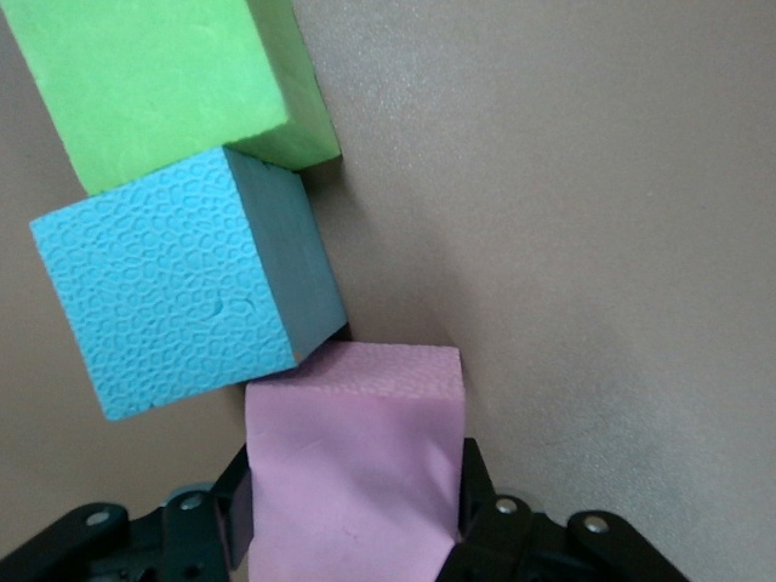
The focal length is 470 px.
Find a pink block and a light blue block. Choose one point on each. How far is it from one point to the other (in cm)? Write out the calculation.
Pink block: at (357, 431), depth ~ 12.3 cm
Light blue block: at (192, 278), depth ~ 12.1 cm
Gap across the image ~ 5.8 cm
Depth gap = 12.3 - 12.1 = 0.2 cm
Total distance = sqrt(gap across the image**2 + depth gap**2) = sqrt(5.8**2 + 0.2**2) = 5.8 cm
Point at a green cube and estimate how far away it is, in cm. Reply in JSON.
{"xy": [149, 84], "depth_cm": 11.7}
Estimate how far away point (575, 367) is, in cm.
17.5
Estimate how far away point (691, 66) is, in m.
0.156
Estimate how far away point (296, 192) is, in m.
0.165
